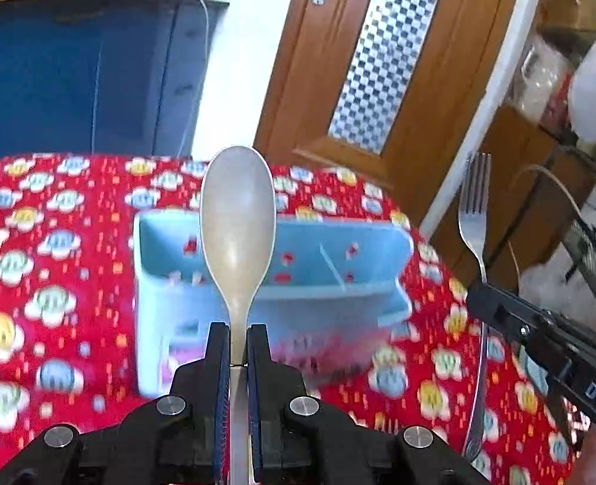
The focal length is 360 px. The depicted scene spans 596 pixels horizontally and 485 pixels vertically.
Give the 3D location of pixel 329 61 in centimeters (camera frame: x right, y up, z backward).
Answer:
(15.2, 73.8, -136.5)

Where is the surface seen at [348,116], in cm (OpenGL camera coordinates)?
(22.8, 53.3, -148.9)

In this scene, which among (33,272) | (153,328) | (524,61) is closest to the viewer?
(153,328)

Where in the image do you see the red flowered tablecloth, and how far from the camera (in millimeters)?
[14, 308], 211 millimeters

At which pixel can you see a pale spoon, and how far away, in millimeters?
[238, 219], 129 millimeters

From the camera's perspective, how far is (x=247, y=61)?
1411 mm

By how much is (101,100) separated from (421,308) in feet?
2.972

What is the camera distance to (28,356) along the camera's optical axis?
200 millimetres

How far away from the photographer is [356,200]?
0.529 metres

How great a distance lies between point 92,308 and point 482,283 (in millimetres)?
267

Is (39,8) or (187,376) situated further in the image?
(39,8)

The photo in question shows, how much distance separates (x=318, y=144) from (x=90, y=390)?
1489 mm

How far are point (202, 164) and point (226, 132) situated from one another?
4.002 feet

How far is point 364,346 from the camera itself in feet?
0.828

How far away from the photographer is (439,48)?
1252 mm

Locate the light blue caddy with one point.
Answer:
(368, 302)

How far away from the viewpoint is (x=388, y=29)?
4.118 ft

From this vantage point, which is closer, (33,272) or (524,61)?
(33,272)

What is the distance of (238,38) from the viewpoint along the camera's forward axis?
1359 millimetres

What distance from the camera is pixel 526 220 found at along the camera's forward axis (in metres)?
0.807
